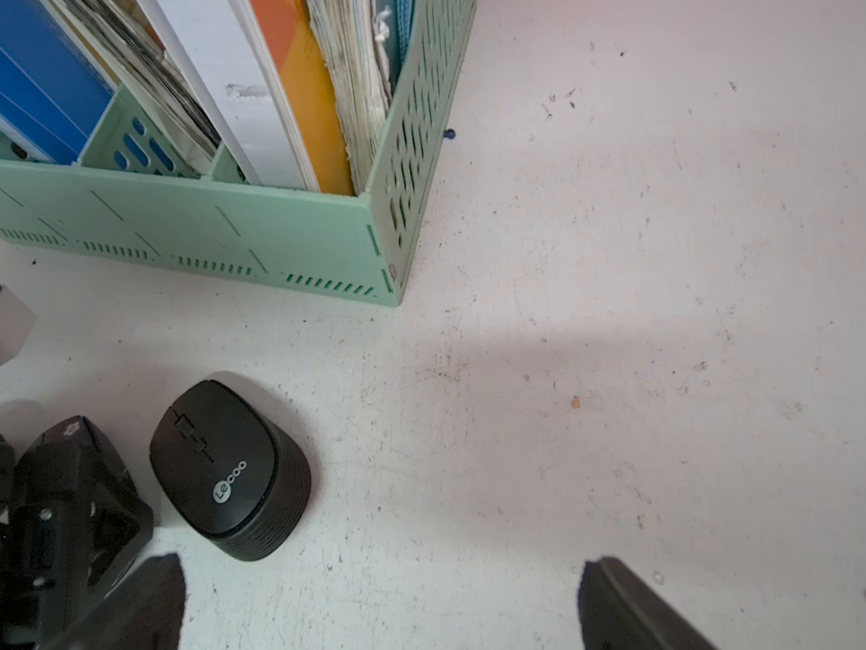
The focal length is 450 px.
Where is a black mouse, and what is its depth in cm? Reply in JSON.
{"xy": [232, 468], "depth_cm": 21.5}
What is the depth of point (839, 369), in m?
0.212
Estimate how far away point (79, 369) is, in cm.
29.3
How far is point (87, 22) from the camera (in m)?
0.189
